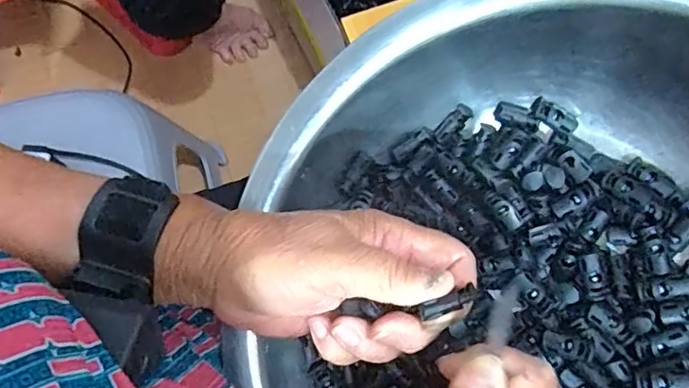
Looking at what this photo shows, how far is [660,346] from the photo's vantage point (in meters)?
0.293

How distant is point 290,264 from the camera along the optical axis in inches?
9.14

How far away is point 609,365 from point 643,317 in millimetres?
33

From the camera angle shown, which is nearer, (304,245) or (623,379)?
(304,245)

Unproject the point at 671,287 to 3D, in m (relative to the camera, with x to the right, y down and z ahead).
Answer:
(0.180, 0.051, 0.296)

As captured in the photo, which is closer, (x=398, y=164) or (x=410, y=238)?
(x=410, y=238)

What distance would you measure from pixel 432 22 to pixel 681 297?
0.663 feet

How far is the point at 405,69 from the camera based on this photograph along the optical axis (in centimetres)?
30.2

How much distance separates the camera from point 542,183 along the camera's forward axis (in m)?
0.324

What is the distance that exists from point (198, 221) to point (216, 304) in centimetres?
4.2

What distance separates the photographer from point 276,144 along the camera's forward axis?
308 millimetres

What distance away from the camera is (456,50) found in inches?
11.78

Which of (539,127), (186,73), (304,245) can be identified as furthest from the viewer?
(186,73)

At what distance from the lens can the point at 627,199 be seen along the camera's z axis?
308 mm

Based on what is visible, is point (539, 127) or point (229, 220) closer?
point (229, 220)

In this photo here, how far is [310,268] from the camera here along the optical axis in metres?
0.230

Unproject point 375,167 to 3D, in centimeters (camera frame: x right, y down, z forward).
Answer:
(2.0, -1.6, 34.4)

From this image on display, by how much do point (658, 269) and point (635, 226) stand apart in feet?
0.086

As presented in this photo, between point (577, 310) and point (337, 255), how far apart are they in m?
0.167

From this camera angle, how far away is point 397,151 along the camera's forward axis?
346 millimetres

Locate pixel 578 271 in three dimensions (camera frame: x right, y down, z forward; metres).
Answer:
(0.138, 0.046, 0.318)

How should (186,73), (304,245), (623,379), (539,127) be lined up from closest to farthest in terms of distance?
(304,245)
(623,379)
(539,127)
(186,73)

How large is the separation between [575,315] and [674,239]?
0.071 m
